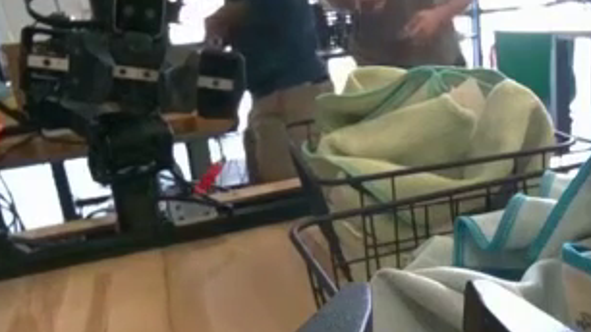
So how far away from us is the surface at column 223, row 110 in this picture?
0.612 meters
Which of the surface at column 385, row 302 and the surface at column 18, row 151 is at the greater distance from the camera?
the surface at column 18, row 151
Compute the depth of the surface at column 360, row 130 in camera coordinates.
0.599 meters
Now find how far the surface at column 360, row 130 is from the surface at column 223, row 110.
0.131 meters
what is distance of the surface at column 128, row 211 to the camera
0.743 meters
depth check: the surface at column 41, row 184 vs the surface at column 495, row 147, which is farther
the surface at column 41, row 184
